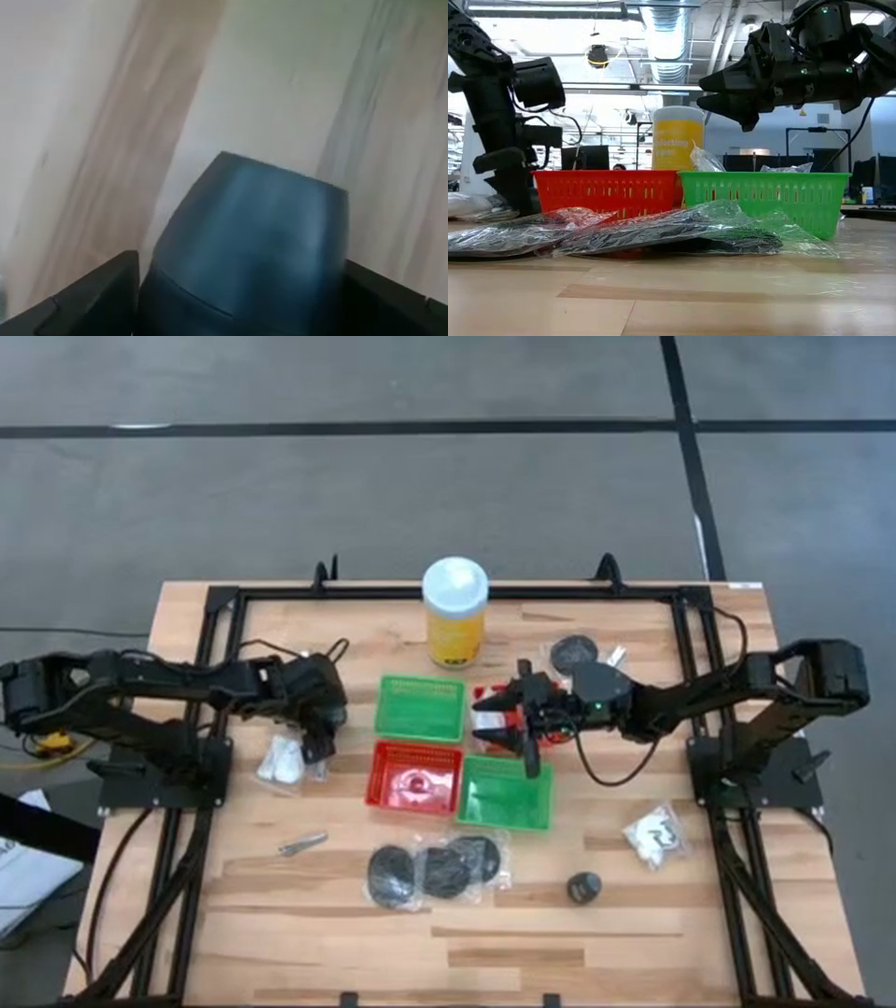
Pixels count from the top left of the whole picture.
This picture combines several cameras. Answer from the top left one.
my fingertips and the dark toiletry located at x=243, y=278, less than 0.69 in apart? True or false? false
